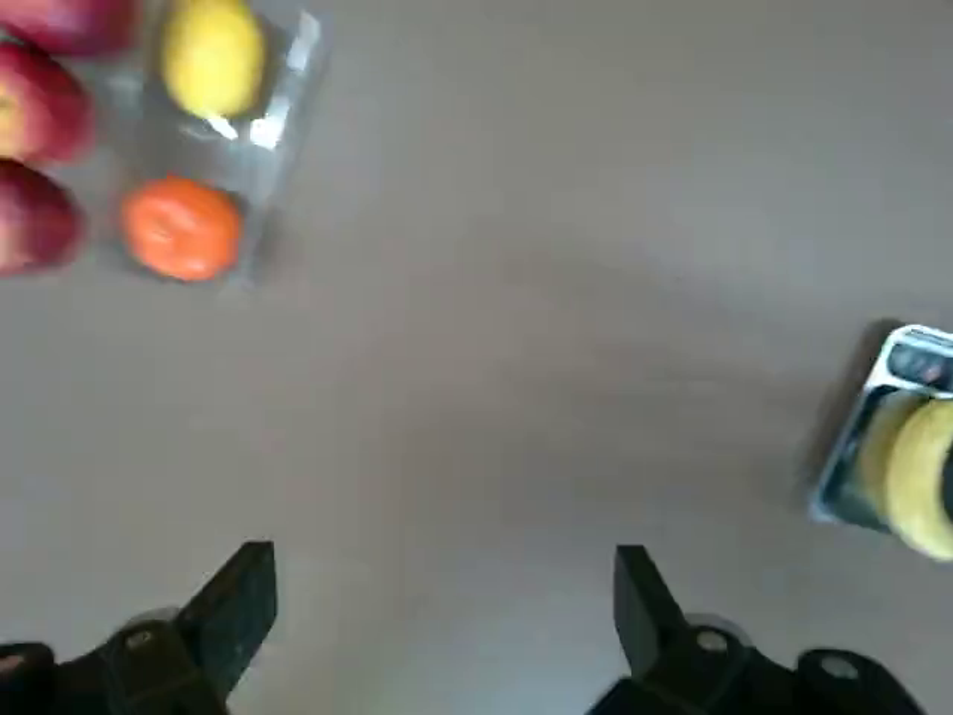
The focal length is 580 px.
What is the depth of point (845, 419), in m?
0.57
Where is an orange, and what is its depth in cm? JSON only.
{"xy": [183, 224], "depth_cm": 42.9}
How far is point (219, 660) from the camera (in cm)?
11.2
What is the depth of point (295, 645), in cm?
61.9
